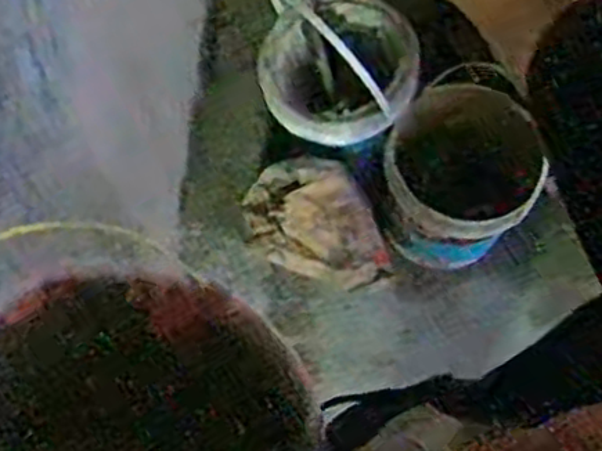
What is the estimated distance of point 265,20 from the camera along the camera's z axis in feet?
4.657

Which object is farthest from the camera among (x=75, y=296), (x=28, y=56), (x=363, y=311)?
(x=363, y=311)

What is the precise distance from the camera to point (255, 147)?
58.23 inches

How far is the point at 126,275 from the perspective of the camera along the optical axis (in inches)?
25.60

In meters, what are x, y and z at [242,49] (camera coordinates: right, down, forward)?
(-0.098, -0.297, 1.442)

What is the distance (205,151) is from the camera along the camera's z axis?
58.59 inches

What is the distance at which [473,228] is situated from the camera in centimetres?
137.2

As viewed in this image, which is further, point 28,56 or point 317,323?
point 317,323

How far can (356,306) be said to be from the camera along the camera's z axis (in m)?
1.383

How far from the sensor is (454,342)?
1409 mm

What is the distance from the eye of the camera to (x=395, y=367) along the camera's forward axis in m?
1.379

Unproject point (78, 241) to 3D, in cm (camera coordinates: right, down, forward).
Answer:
(-16.6, 1.2, 64.3)

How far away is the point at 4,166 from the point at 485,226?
0.842 metres

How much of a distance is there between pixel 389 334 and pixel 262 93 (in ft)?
1.504

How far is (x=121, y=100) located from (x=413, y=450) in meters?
0.986

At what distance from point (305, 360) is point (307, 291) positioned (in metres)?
0.115

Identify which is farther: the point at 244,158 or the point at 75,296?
the point at 244,158

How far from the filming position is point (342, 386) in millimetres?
1395

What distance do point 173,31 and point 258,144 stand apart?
235mm

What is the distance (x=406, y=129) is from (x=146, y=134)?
1.439 ft

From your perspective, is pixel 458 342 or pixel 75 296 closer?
pixel 75 296

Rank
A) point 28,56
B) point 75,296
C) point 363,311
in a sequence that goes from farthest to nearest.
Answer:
1. point 363,311
2. point 28,56
3. point 75,296

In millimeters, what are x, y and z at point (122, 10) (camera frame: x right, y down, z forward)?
(-291, -351, 1399)
